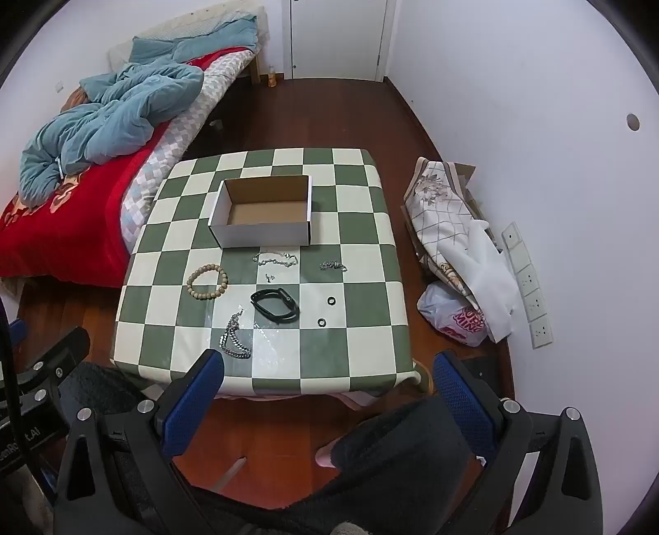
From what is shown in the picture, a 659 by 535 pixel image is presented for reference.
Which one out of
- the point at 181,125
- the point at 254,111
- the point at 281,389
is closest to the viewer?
the point at 281,389

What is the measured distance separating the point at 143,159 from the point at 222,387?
2.289 ft

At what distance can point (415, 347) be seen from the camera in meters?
0.840

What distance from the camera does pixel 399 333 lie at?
1.344 ft

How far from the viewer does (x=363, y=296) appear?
437 millimetres

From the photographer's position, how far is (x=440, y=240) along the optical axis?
2.598 ft

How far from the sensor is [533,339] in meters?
0.622

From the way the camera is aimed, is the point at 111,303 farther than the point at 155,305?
Yes

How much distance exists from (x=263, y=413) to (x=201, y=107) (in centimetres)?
120.2

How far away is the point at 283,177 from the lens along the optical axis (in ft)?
1.543

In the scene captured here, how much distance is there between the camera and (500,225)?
80.6cm

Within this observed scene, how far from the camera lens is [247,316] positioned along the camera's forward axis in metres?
0.412

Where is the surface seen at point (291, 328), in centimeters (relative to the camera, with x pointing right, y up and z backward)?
(-5.9, -7.9, -40.8)

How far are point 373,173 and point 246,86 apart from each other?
6.975 ft

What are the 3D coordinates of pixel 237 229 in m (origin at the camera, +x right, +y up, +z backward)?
(-0.157, 0.089, -0.420)

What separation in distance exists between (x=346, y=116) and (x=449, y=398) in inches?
72.40

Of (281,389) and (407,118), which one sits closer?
(281,389)

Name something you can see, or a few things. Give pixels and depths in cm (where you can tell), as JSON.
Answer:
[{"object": "wooden bead bracelet", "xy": [207, 281]}, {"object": "thin silver bracelet", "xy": [276, 259]}, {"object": "plastic bag", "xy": [453, 317], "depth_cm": 75.1}, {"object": "green-and-cream checked table", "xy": [363, 329], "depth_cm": 41.1}, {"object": "empty white cardboard box", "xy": [264, 216]}, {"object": "power strip", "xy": [527, 284], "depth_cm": 66.6}]
